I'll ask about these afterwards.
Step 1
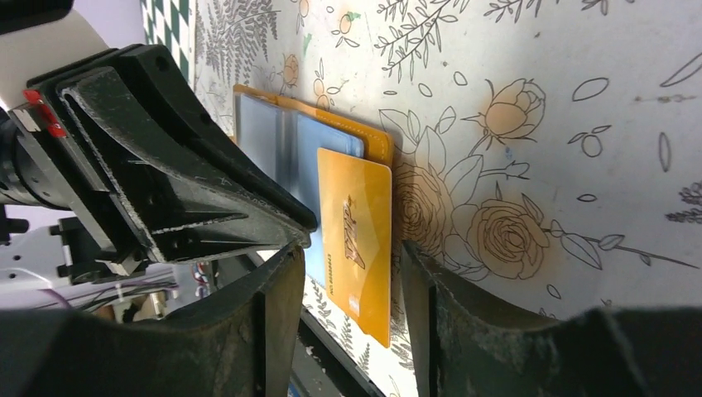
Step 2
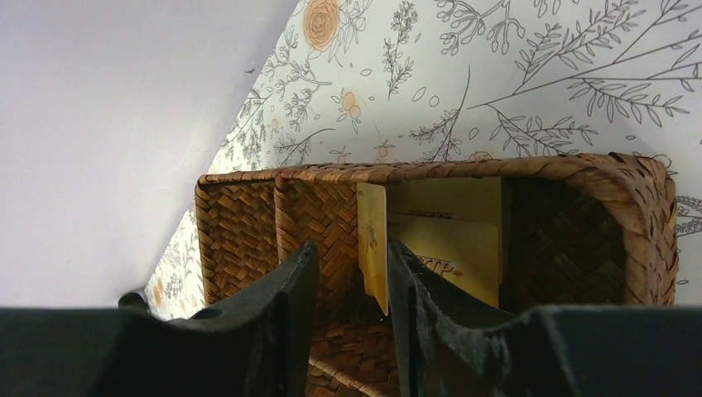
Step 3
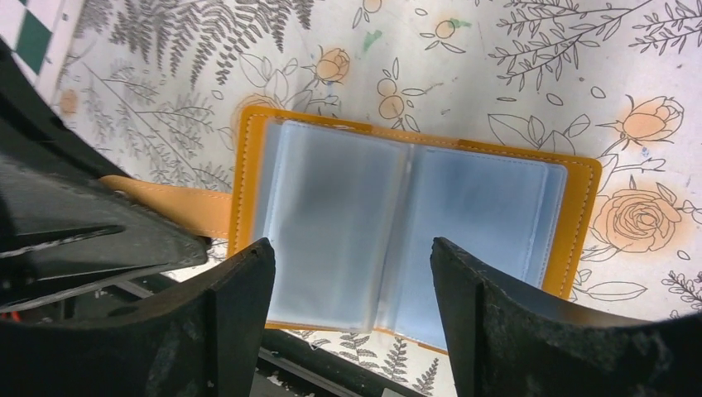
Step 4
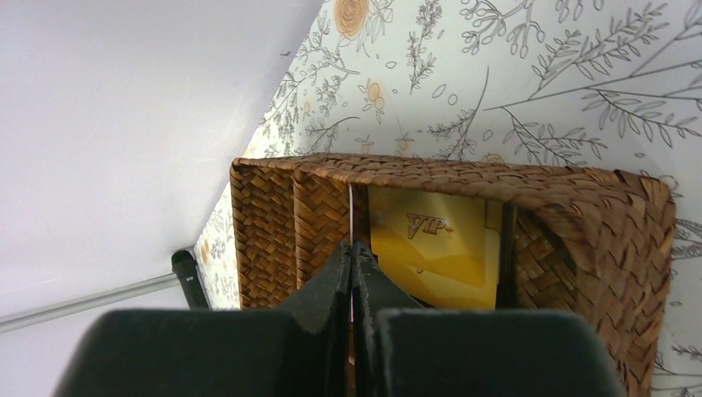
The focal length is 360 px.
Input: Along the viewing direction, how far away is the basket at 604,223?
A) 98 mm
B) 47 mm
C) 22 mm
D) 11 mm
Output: A) 98 mm
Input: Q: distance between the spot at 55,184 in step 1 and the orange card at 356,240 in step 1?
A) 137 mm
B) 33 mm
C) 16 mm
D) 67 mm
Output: A) 137 mm
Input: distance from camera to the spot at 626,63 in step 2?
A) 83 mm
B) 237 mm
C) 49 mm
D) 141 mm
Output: D) 141 mm
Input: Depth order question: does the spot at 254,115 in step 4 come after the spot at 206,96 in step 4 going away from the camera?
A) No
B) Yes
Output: B) Yes
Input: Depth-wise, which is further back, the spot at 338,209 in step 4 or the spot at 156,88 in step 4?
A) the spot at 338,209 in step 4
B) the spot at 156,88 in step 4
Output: B) the spot at 156,88 in step 4
